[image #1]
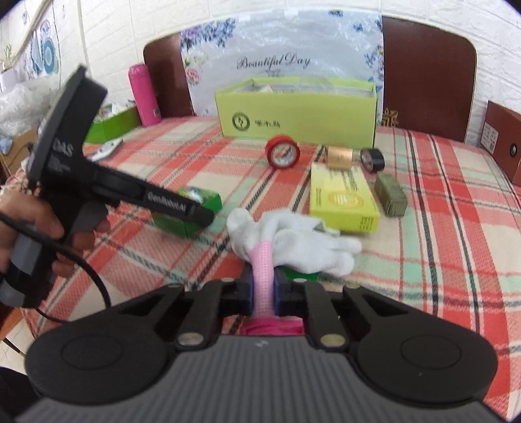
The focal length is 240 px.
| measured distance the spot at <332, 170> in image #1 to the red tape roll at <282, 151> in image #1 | 74 millimeters |
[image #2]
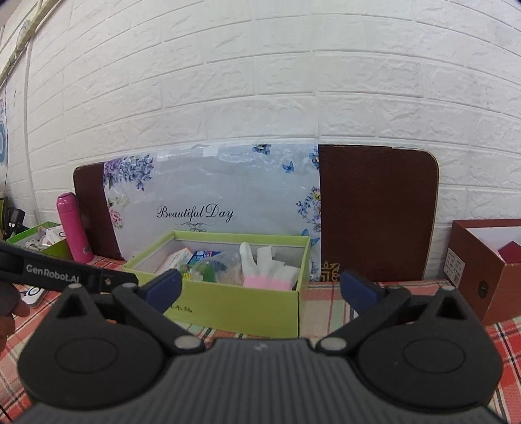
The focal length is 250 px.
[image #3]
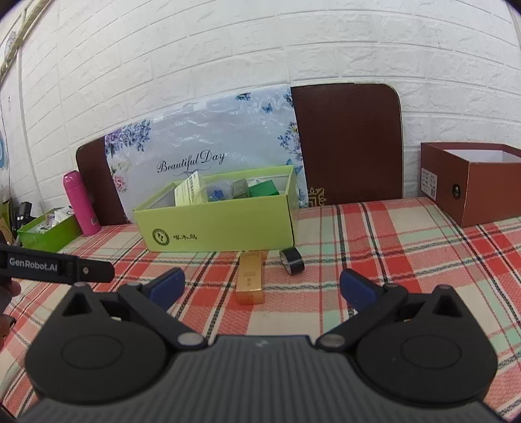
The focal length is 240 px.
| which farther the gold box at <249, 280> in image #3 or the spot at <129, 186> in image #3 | The spot at <129, 186> in image #3 |
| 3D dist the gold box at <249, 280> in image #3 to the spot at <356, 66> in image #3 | 437 millimeters |
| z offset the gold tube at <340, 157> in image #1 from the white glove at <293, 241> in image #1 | 126 millimeters |
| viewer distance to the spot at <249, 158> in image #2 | 415 millimeters |
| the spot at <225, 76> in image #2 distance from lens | 403 millimeters |
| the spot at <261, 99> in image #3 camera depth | 434 millimeters |
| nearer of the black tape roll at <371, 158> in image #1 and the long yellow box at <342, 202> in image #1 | The long yellow box |
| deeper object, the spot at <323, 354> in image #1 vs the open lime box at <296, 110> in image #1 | The open lime box at <296, 110> in image #1 |
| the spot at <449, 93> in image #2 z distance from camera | 310 millimeters |
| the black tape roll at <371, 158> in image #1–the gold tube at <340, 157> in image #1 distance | 66 millimeters |
